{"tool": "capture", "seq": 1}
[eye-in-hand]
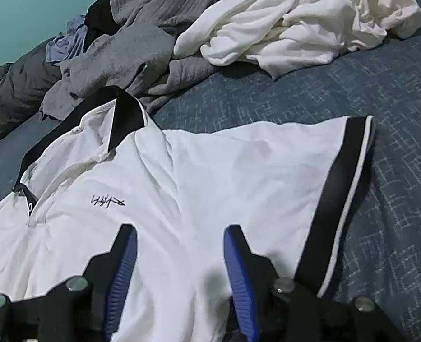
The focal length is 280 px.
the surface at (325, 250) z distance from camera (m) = 0.137
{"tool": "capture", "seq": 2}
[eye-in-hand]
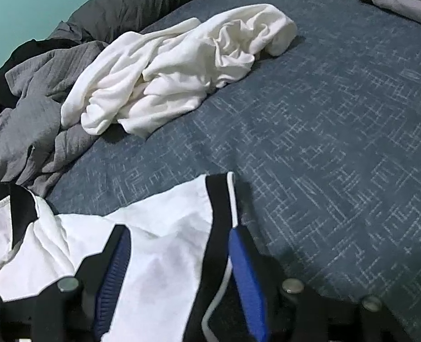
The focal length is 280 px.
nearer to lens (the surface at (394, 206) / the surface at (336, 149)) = surface at (394, 206)
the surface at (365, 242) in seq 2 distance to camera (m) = 0.137
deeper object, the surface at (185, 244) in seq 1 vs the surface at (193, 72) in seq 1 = surface at (193, 72) in seq 1
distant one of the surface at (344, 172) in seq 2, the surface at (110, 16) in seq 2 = surface at (110, 16) in seq 2
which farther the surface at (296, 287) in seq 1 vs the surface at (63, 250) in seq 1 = surface at (63, 250) in seq 1
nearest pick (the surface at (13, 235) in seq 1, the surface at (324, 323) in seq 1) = surface at (324, 323) in seq 1
